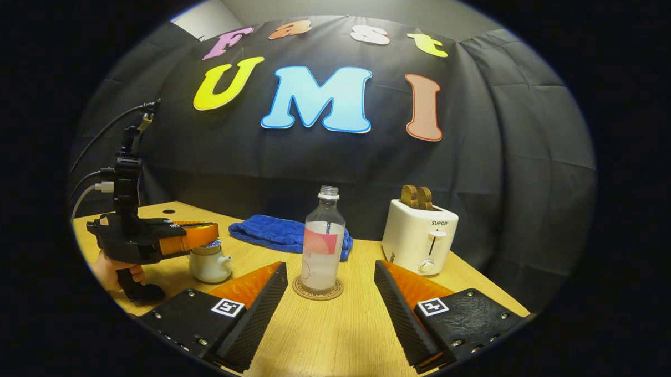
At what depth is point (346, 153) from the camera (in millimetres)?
520

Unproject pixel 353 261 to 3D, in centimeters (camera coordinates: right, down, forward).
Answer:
(4.5, 20.1, 39.8)

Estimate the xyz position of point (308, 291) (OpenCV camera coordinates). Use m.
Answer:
(-0.043, 0.192, 0.241)

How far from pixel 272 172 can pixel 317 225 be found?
1.206 ft

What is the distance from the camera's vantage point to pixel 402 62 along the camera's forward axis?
498 mm

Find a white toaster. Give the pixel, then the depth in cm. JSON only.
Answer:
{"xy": [420, 237], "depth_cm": 29.1}

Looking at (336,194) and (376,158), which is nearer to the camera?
(336,194)

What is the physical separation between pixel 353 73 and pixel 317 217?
1.915 ft

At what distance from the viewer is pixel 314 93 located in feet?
1.648

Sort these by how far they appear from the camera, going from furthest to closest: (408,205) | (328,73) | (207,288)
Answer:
(328,73), (408,205), (207,288)

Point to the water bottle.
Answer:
(323, 242)

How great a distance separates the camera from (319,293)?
9.45 inches

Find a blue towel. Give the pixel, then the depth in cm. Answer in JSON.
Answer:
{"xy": [285, 234], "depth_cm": 43.1}

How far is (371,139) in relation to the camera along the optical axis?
1.697 feet

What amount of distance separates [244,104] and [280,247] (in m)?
0.552

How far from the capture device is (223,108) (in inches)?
19.95

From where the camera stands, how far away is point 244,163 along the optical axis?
20.68 inches

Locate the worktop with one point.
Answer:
(335, 339)

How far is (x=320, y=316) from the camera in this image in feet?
0.617

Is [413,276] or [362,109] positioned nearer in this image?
[413,276]

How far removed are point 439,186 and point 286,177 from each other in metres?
0.503
